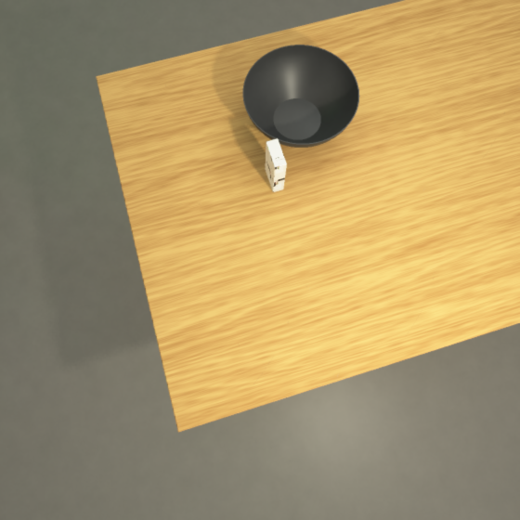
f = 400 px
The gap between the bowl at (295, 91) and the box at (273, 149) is 0.8 cm.
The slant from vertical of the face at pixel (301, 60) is 30 deg.
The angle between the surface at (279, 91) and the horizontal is 44 deg.
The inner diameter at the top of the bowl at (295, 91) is 25.0 cm.
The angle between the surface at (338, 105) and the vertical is 41 deg.
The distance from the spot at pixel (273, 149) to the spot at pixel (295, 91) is 24.9 cm.
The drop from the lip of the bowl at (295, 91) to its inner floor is 9.5 cm.
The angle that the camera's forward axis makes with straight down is 15 deg.
